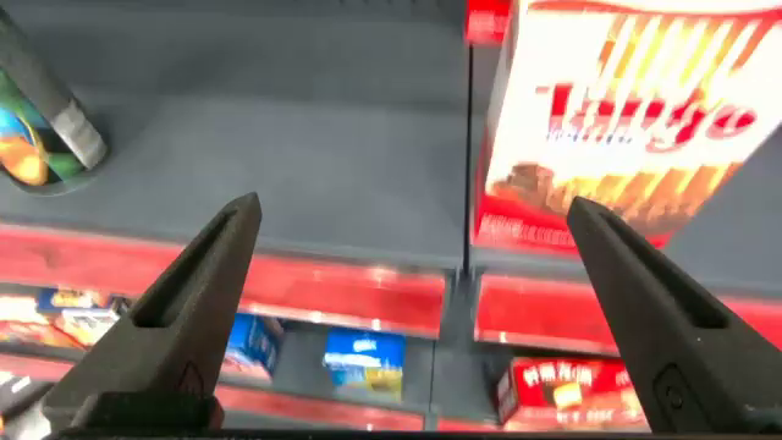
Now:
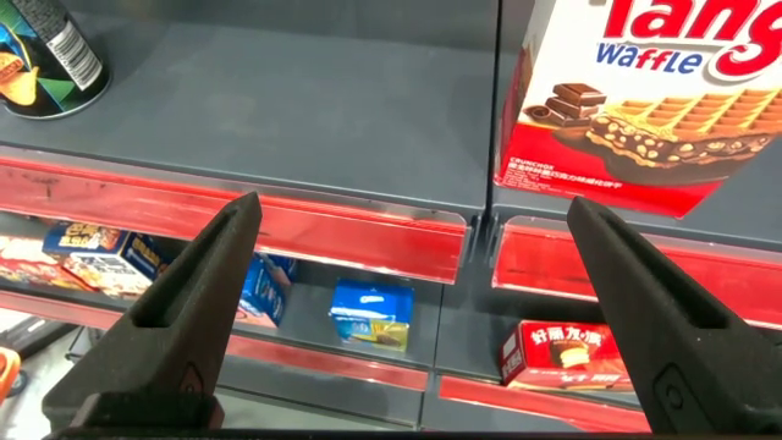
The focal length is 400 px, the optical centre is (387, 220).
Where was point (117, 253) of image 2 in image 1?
[111, 311]
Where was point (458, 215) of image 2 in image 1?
[439, 271]
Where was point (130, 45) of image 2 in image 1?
[128, 119]
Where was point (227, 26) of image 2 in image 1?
[220, 98]
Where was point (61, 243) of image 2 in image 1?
[54, 303]
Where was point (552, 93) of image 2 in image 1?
[511, 172]
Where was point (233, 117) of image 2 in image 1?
[227, 185]
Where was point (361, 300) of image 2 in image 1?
[354, 345]
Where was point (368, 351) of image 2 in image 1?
[363, 399]
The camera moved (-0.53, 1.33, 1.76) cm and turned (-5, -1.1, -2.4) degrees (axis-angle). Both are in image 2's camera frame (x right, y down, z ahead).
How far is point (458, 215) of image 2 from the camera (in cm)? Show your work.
Match in image 1: (439, 271)
Lens distortion: small
Without the rotation = (439, 271) rotated by (5, 1.1, 2.4) degrees = (445, 238)
Disparity in y = 238 − 215 = 23 px
Pixels from centre = 238 − 220 = 18 px
Depth = (focal length × move down − pixels from centre × move ahead) ÷ disparity = (400 × 1.33 − 18 × 1.76) ÷ 23 = (532 − 31.68) ÷ 23 = 500.32 ÷ 23 = 21.8 cm
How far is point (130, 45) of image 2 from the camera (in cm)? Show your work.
Match in image 1: (128, 119)
Lens distortion: small
Without the rotation = (128, 119) rotated by (5, 1.1, 2.4) degrees = (137, 72)
Disparity in y = 72 − 45 = 27 px
Pixels from centre = 72 − 220 = -148 px
Depth = (focal length × move down − pixels from centre × move ahead) ÷ disparity = (400 × 1.33 − (-148) × 1.76) ÷ 27 = (532 − (-260.48)) ÷ 27 = 792.48 ÷ 27 = 29.4 cm
